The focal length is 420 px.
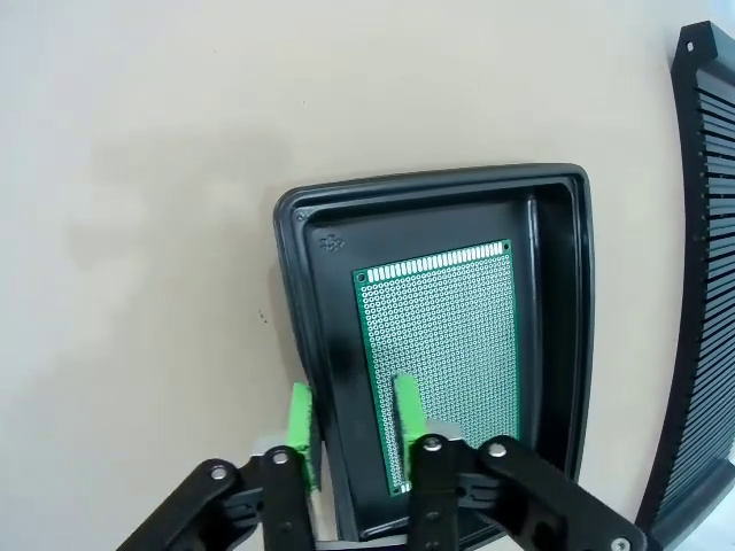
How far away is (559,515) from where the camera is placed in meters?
0.075

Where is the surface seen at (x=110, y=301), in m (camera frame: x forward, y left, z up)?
(0.140, 0.099, -0.008)

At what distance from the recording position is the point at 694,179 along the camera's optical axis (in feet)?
0.760

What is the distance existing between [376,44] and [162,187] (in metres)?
0.106

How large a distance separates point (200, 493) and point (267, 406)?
0.079 metres

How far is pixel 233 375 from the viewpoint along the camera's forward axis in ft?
0.526

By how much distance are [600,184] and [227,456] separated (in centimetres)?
24.0

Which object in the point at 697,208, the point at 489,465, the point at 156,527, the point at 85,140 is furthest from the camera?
the point at 697,208

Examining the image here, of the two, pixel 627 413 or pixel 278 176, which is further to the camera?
pixel 627 413

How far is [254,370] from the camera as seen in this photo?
0.163 meters

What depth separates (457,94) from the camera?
6.84 inches

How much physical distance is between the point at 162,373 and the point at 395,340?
99mm

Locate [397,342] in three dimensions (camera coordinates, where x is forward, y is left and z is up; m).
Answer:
(0.179, -0.014, -0.027)

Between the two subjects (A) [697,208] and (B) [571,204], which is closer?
(B) [571,204]

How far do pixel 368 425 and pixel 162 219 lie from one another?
0.406 ft

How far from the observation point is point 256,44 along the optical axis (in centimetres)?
14.3

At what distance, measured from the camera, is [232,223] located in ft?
0.499

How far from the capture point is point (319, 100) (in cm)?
15.5

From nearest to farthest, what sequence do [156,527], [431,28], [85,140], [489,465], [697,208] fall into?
1. [156,527]
2. [489,465]
3. [85,140]
4. [431,28]
5. [697,208]

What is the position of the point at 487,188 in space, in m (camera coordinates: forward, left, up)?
(0.155, -0.047, 0.036)

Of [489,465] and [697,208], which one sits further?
[697,208]

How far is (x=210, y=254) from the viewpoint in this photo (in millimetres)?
151

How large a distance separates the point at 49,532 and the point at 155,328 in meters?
0.136
